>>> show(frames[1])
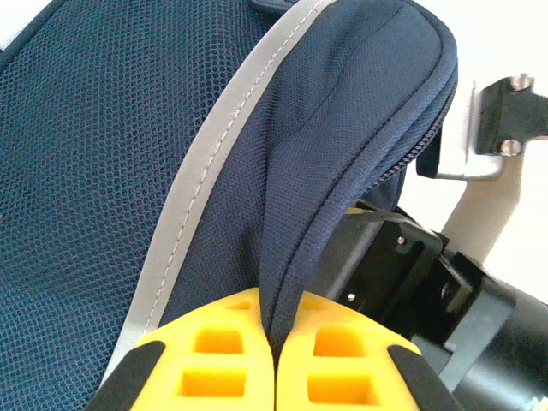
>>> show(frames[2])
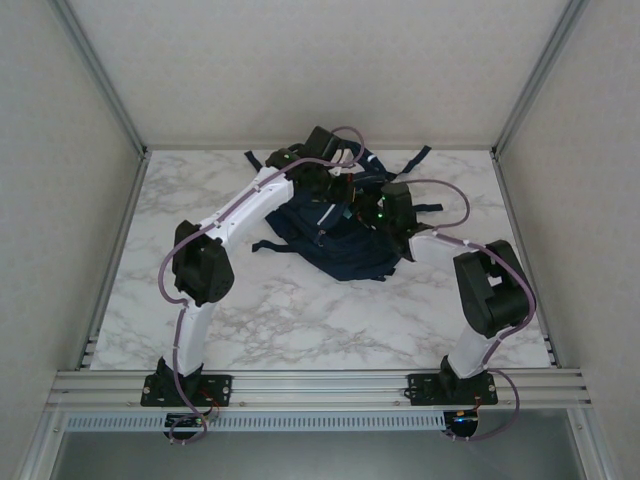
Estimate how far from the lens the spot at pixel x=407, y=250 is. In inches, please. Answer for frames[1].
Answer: 4.4
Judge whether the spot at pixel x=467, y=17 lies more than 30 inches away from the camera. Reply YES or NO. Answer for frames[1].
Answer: NO
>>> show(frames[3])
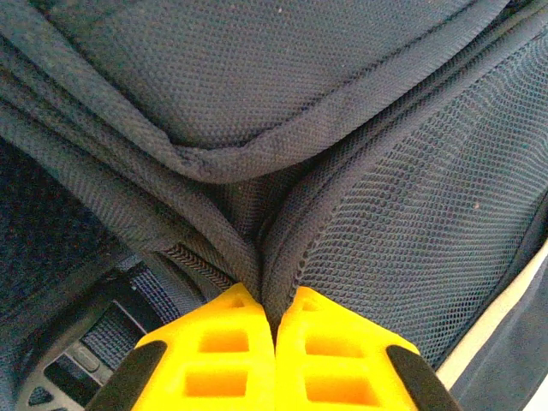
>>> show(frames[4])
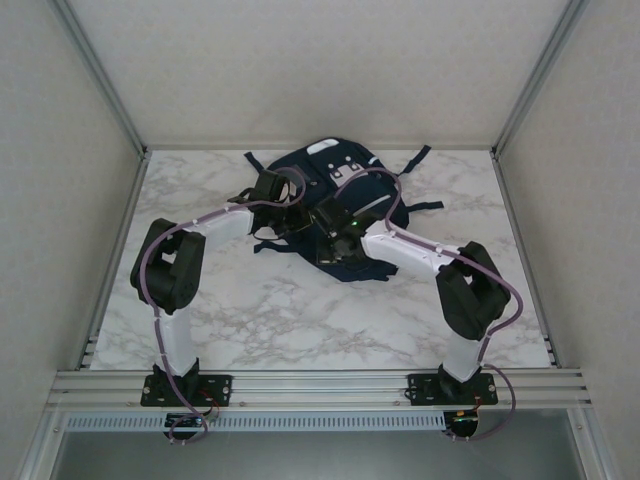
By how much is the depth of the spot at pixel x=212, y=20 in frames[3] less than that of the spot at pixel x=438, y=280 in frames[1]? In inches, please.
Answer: 1.6
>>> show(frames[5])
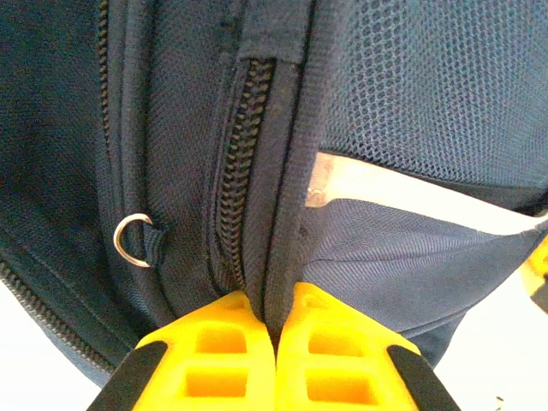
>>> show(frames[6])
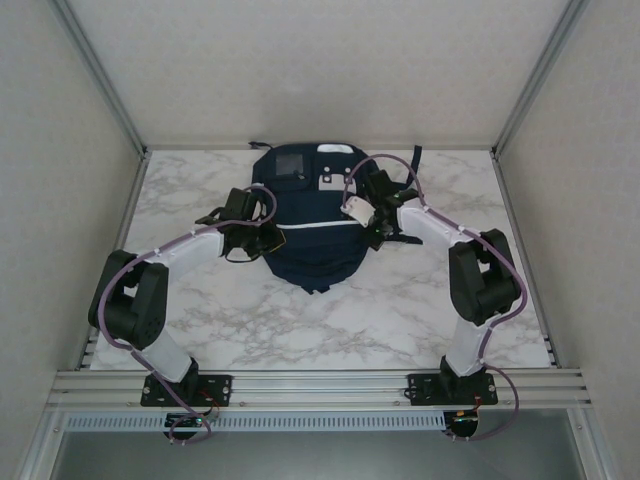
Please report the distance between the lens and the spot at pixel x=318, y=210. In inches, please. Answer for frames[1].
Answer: 2.8
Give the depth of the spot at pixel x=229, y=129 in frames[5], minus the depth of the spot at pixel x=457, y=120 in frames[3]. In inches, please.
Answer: -1.6
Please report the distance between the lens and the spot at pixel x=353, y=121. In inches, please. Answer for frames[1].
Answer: 3.1
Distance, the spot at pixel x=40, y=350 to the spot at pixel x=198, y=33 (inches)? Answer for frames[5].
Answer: 5.0
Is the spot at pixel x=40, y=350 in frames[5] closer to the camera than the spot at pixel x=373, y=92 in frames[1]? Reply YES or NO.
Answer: NO
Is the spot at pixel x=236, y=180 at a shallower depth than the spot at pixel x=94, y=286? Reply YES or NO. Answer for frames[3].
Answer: YES
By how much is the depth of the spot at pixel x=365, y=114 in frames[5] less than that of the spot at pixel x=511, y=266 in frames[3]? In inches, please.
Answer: 3.1
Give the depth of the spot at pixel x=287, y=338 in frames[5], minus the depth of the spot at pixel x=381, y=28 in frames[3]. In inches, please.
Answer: -0.8
